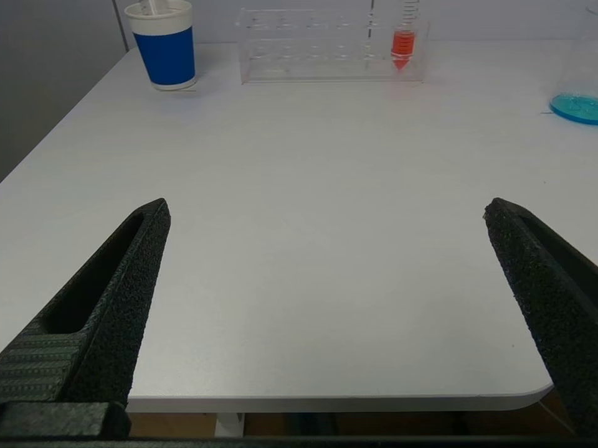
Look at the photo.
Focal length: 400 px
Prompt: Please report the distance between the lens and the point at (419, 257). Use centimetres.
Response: Around 28.9 centimetres.

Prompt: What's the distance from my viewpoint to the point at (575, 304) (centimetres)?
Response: 8.1 centimetres or so.

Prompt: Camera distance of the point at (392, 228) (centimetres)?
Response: Somewhere near 31.5 centimetres.

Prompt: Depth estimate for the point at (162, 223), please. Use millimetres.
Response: About 117 millimetres from the camera.

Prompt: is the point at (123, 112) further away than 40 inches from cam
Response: no

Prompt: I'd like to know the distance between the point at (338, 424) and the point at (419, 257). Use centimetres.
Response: Straight line: 12.7 centimetres.

